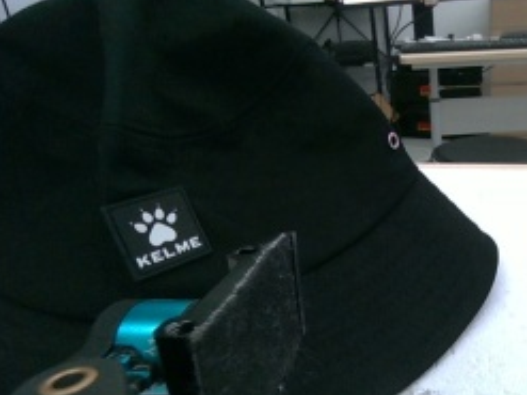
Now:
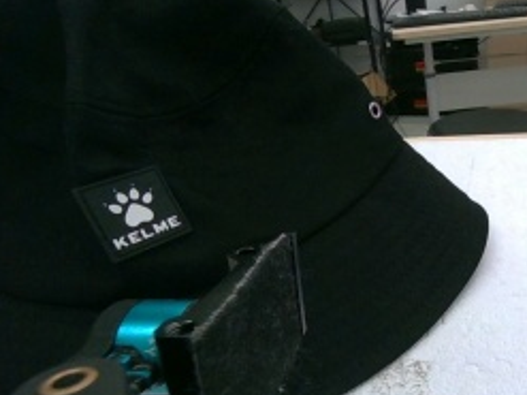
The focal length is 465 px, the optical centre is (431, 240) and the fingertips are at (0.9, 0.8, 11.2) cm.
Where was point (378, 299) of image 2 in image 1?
[390, 327]
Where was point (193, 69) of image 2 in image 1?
[221, 94]
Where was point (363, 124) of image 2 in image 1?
[381, 153]
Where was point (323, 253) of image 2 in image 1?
[338, 278]
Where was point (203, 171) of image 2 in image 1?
[225, 193]
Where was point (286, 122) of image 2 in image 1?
[307, 148]
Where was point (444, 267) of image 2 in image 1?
[455, 298]
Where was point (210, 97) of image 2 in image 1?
[235, 121]
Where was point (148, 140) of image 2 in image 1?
[175, 161]
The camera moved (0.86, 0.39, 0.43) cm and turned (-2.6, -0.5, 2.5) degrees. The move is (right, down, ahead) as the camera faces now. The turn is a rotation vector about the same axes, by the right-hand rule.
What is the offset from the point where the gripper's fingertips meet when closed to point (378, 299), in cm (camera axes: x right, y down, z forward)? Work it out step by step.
In image 1: (390, 327)
Lens distortion: small
Without the rotation = (390, 327) rotated by (2.6, 0.5, -2.5) degrees = (398, 307)
Disparity in x = 398 - 378 = 20 px
Pixels from centre = 398 - 431 = -33 px
Depth = (focal length · move right - pixels from centre · move ahead) / disparity = (465 · 0.86 - (-33) · 0.43) / 20 = (399.9 - (-14.19)) / 20 = 414.09 / 20 = 20.7 cm
Right of the camera = (x - centre x) · depth / focal length = (378 - 431) · 20.7 / 465 = -2.4 cm
Down from the camera = (y - centre y) · depth / focal length = (299 - 240) · 20.7 / 465 = 2.6 cm
From the fingertips = (right, down, depth) - fingertips = (-2.4, 2.6, 20.7) - (0.9, 0.8, 11.2) = (-3.3, 1.8, 9.5) cm
Between the fingers? no
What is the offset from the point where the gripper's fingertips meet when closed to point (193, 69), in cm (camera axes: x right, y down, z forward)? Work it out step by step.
In image 1: (221, 94)
Lens distortion: small
Without the rotation = (221, 94) rotated by (2.6, 0.5, -2.5) degrees = (216, 80)
Disparity in x = 216 - 193 = 23 px
Pixels from centre = 216 - 431 = -215 px
Depth = (focal length · move right - pixels from centre · move ahead) / disparity = (465 · 0.86 - (-215) · 0.43) / 23 = (399.9 - (-92.45)) / 23 = 492.35 / 23 = 21.4 cm
Right of the camera = (x - centre x) · depth / focal length = (193 - 431) · 21.4 / 465 = -11.0 cm
Down from the camera = (y - centre y) · depth / focal length = (69 - 240) · 21.4 / 465 = -7.9 cm
From the fingertips = (right, down, depth) - fingertips = (-11.0, -7.9, 21.4) - (0.9, 0.8, 11.2) = (-11.9, -8.7, 10.2) cm
Between the fingers? no
